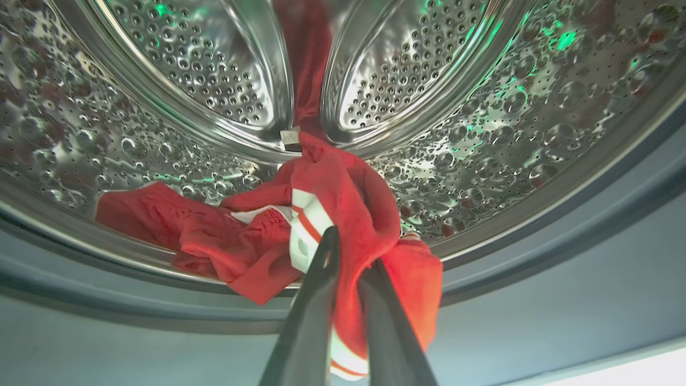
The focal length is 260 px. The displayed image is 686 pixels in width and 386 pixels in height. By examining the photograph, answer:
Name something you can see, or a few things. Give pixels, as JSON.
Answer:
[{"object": "perforated steel drum", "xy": [176, 70]}, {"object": "red garment", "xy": [241, 246]}]

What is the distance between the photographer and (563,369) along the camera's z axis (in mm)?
108
